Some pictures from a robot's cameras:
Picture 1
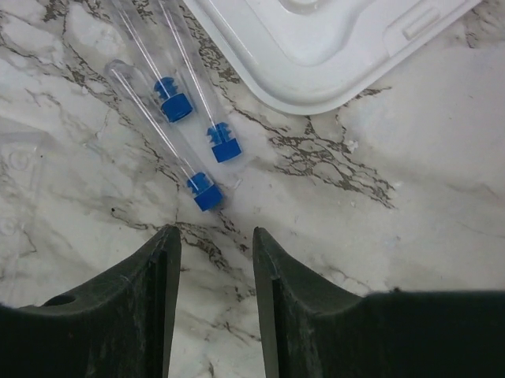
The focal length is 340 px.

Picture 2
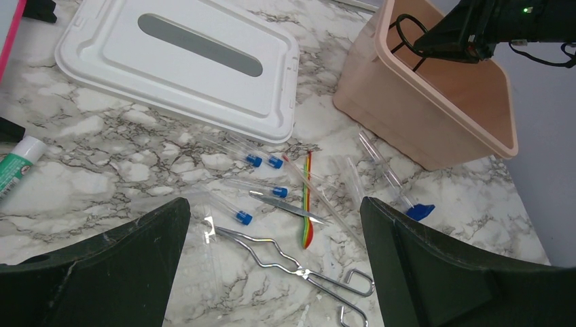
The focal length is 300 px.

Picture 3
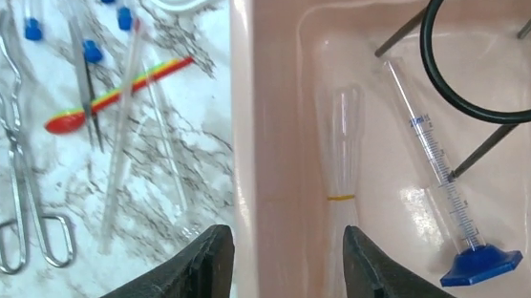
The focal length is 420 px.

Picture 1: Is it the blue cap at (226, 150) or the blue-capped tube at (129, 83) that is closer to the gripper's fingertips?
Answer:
the blue cap
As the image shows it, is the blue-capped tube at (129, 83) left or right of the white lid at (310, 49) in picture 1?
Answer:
left
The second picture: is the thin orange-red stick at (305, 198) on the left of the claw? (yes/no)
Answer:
no
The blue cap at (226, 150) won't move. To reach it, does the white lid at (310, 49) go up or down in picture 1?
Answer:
down
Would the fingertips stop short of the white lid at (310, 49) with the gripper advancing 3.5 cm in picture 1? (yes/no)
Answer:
yes
